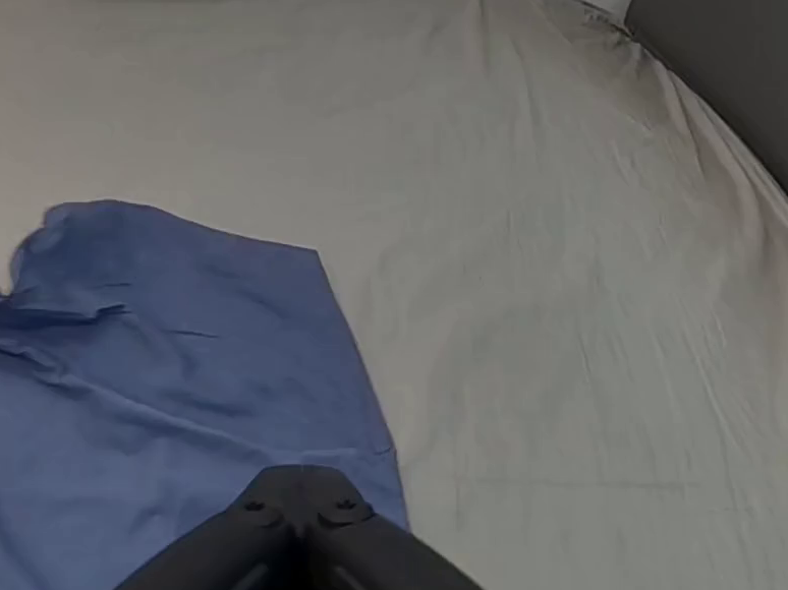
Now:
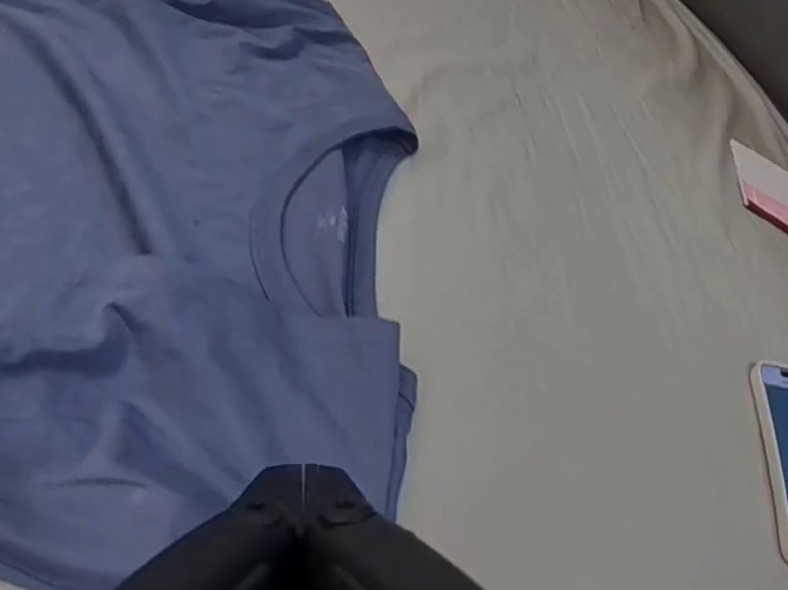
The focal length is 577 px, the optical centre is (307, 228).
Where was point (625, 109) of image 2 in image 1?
[699, 335]
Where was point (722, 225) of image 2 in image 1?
out of view
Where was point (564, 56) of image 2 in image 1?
[629, 259]
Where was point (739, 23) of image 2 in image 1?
out of view
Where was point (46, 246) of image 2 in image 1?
out of view
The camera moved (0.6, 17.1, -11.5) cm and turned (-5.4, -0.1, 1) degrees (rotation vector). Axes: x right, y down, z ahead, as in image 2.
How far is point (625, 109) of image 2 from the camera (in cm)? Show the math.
Same point in image 1: (699, 335)
Lens distortion: too large to triangulate
Depth ≈ 54.1 cm
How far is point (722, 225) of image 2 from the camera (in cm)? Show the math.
Same point in image 1: out of view, so can't triangulate
Depth ≈ 44.1 cm
